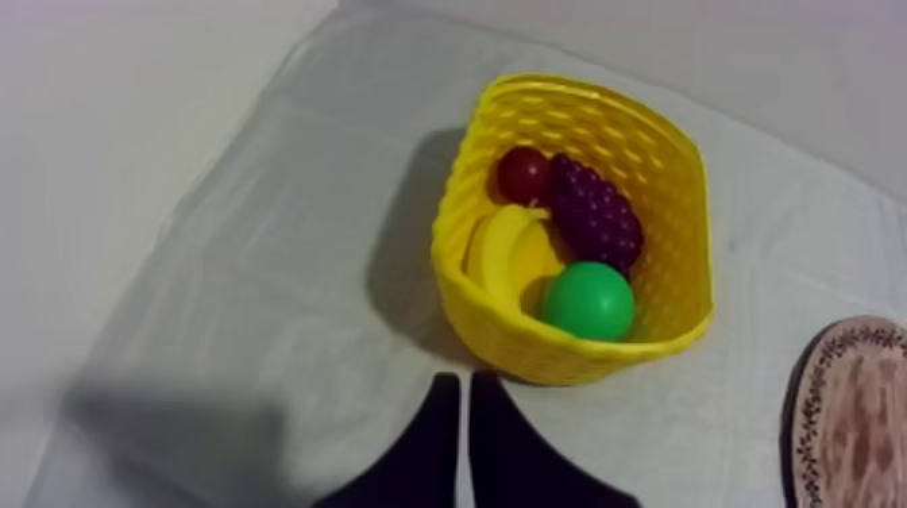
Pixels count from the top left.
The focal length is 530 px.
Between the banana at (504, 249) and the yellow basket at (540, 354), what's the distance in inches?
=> 4.8 in
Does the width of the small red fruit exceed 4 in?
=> no
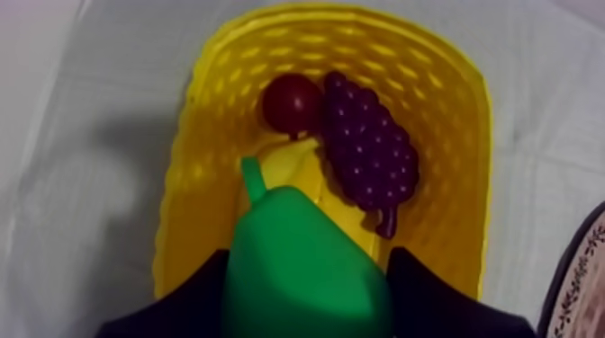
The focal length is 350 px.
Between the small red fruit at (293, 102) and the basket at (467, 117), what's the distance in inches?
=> 5.3 in
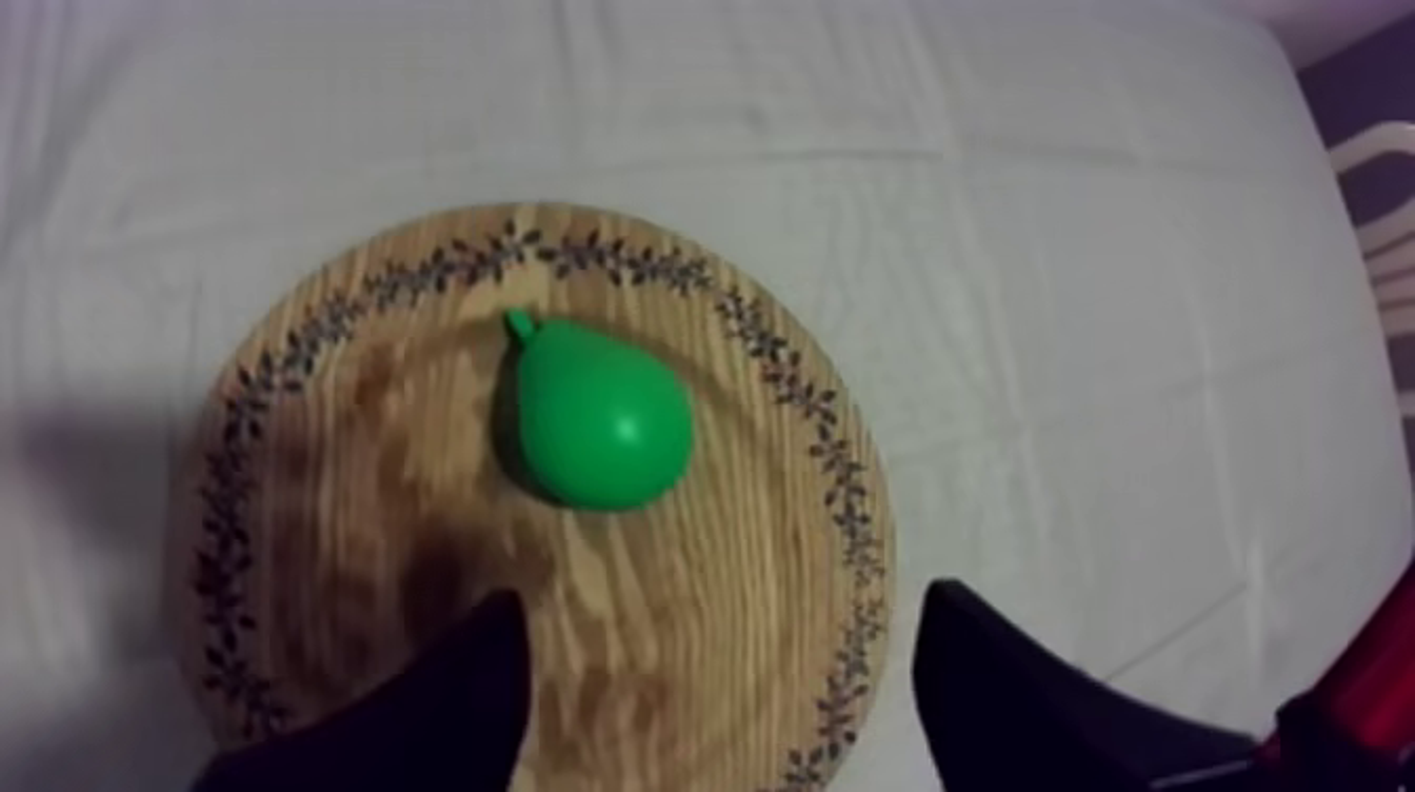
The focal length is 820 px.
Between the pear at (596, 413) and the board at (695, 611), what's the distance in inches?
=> 4.1 in
